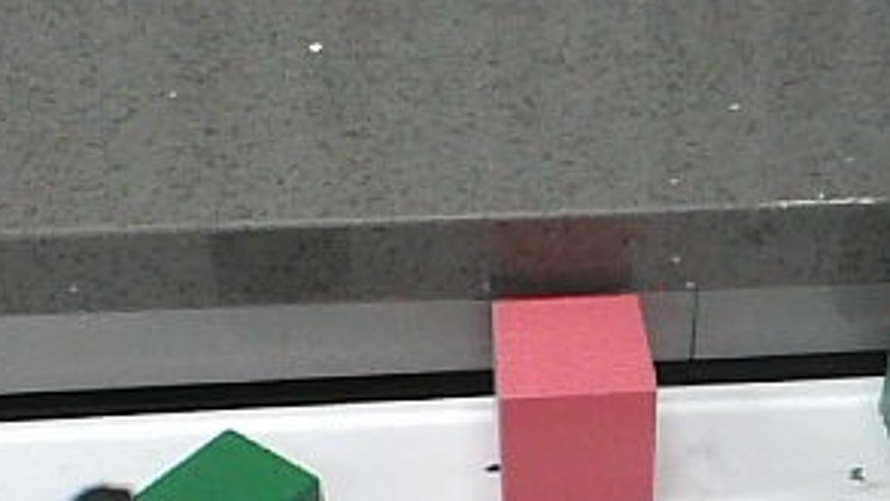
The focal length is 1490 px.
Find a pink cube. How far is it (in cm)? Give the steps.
Position in the image: (569, 353)
Edges: (500, 406), (655, 398)
Size in pixels = sqrt((655 - 500)^2 + (406 - 398)^2) = 155 px
True size: about 5.7 cm
Distance from the camera = focal length * true size / size in pixels = 1490 * 5.7 / 155 = 54.8 cm
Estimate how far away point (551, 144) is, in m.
0.63
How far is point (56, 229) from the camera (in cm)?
58.4
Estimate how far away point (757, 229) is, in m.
0.59
